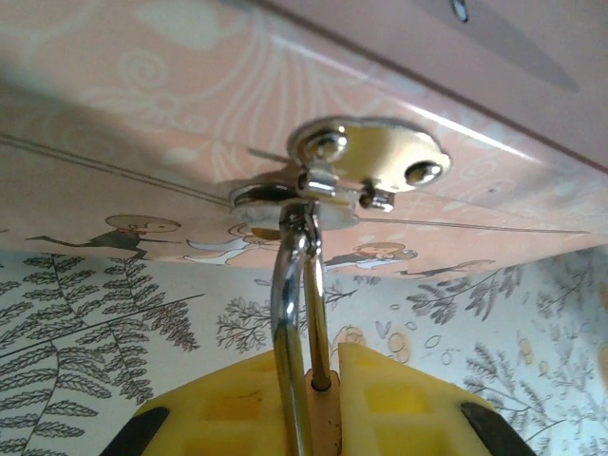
(1) Distance of the surface at (9,345) from the lens?
A: 0.089 m
B: 0.192 m
C: 0.131 m
Solution: A
(2) Quick one: depth of the surface at (247,197)?
A: 0.169 m
B: 0.071 m
C: 0.109 m
Solution: B
(3) Camera distance of the surface at (63,419)?
A: 0.091 m
B: 0.045 m
Solution: A
(4) Give the depth of the surface at (407,368) relative to the camera.
A: 0.041 m
B: 0.021 m
C: 0.077 m
Solution: C
(5) Give the depth of the surface at (345,185) relative to the camera.
A: 0.032 m
B: 0.064 m
C: 0.260 m
D: 0.129 m
Solution: B
(6) Where along the depth axis is the surface at (407,275), counting from the camera?
A: 0.319 m
B: 0.158 m
Solution: B
(7) Estimate the distance from the camera to the surface at (159,353).
A: 0.049 m
B: 0.106 m
Solution: B
